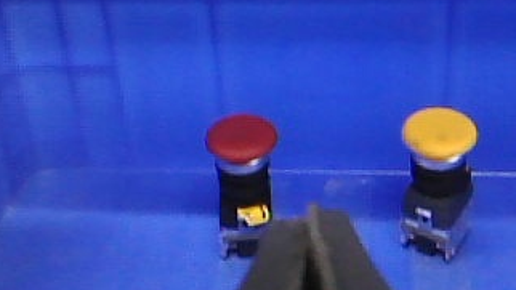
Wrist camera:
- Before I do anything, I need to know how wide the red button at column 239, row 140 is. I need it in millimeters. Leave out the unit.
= 37
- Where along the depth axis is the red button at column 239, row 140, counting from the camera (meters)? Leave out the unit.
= 0.421
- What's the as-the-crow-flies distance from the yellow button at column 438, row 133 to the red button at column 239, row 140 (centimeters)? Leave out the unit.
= 10.5
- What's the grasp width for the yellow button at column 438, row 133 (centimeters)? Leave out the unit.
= 3.8
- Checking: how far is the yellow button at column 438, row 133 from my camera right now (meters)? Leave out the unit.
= 0.411
